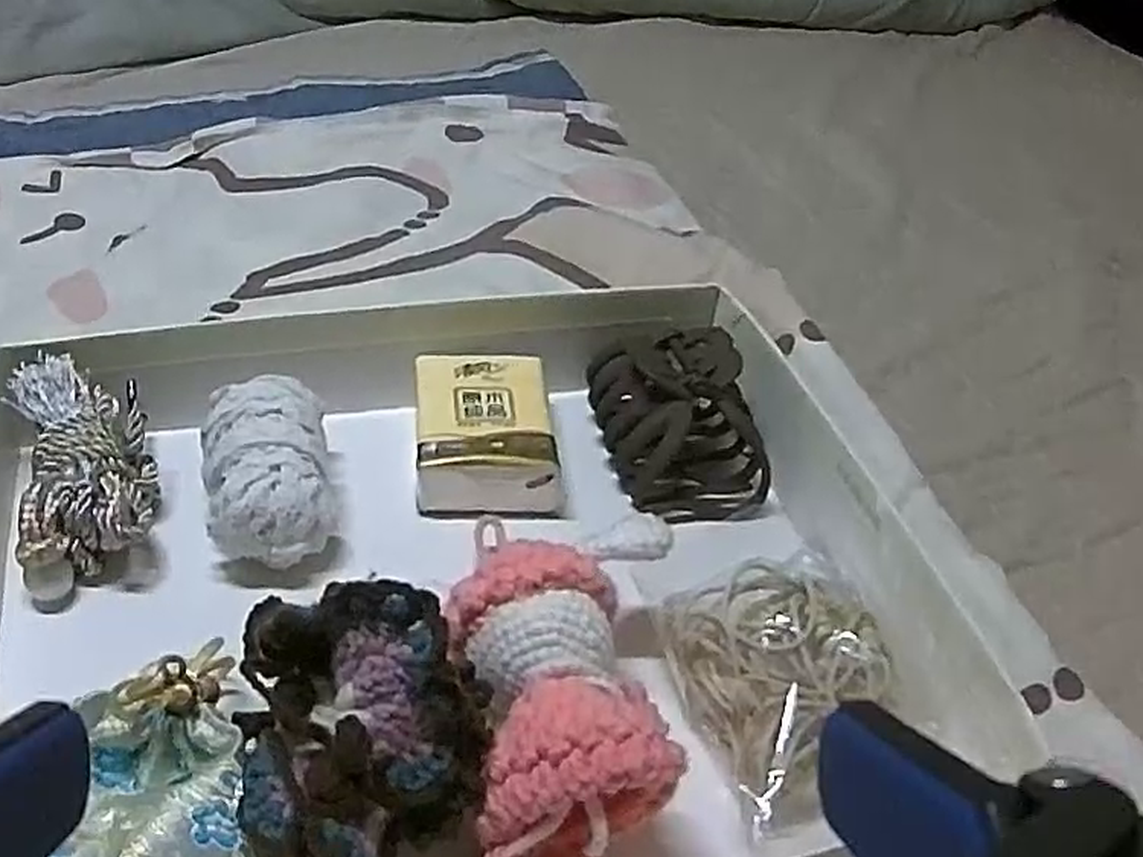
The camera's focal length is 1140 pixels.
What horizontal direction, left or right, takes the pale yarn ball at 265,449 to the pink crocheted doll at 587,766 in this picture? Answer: right
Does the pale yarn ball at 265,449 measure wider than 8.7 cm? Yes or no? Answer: no
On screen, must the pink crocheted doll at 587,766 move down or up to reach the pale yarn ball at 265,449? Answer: up
